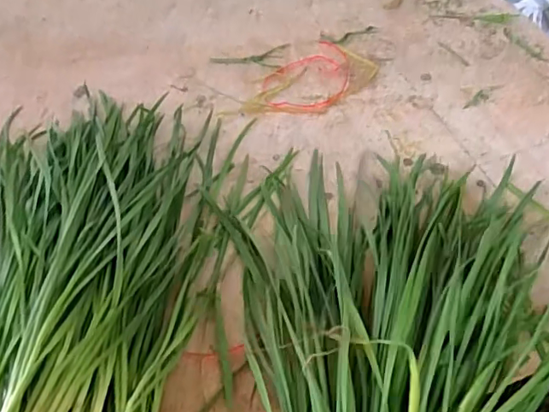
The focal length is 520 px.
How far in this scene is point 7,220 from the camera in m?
0.49

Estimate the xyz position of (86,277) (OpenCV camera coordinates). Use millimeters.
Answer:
(-145, 55, 419)

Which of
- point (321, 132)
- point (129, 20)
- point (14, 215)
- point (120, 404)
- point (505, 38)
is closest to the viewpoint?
point (120, 404)

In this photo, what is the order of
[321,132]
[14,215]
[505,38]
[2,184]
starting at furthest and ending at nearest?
[505,38]
[321,132]
[2,184]
[14,215]

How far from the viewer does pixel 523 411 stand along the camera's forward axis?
327 millimetres

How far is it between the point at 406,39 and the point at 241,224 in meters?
0.36

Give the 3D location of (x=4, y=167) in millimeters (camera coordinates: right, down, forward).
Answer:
(-277, -40, 562)

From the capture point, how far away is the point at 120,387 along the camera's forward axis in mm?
385

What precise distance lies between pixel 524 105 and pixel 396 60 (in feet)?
0.56

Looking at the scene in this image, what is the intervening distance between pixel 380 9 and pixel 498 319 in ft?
1.68

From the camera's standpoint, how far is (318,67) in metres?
0.67

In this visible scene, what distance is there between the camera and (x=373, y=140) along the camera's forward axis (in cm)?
57.8

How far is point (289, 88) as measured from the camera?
2.154 feet

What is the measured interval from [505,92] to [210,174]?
35.7 cm

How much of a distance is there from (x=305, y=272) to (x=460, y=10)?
486mm

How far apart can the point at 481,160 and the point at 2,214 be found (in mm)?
475

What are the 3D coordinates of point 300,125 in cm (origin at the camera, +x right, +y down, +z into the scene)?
(3.1, -9.5, 61.1)

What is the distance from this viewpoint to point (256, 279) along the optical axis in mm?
473

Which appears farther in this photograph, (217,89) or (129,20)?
(129,20)

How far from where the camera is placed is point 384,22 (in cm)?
71.7

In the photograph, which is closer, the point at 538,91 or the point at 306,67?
the point at 538,91

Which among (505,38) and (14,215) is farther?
(505,38)

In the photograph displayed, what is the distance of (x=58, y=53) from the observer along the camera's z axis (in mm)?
744
